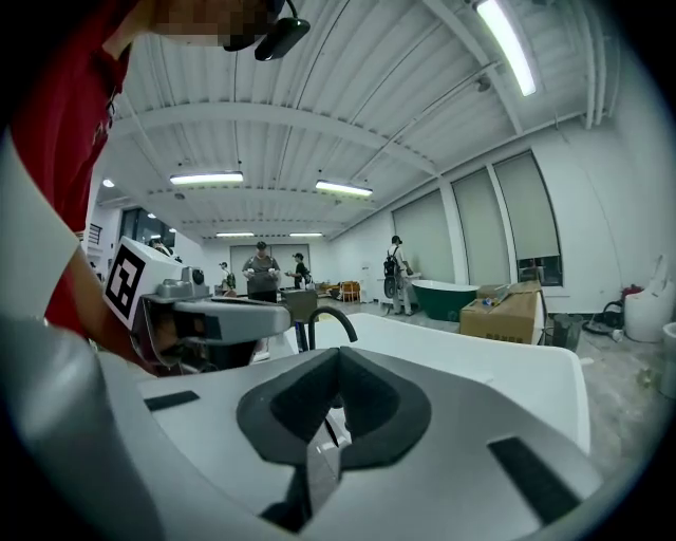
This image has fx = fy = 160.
Work out how far the spot at x=345, y=299 is from the camera's viewpoint. Use metres. No need to be exact.

5.5 m

Work out how far the spot at x=401, y=131 is from the camera's viewpoint. Use metres. No need to be exact.

1.7 m

Work out how far the spot at x=352, y=181 is from the camera's viewpoint. Use metres. No need to be exact.

3.2 m

Work out how far the spot at x=370, y=293 is from the camera's viewpoint. Use metres. No need to be exact.

5.1 m

